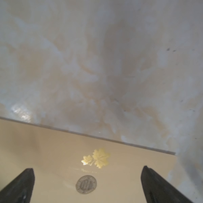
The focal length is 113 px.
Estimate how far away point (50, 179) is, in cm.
12.7
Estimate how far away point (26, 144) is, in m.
0.115
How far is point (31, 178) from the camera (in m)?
0.089
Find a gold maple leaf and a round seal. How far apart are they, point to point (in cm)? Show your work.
Gold maple leaf: at (96, 157), depth ≈ 13.1 cm
Round seal: at (86, 184), depth ≈ 13.6 cm
Gap across the image ≈ 3.4 cm
Depth gap = 13.6 - 13.1 = 0.5 cm
Distance = √(gap across the image² + depth gap²) = √(3.4² + 0.5²) = 3.4 cm
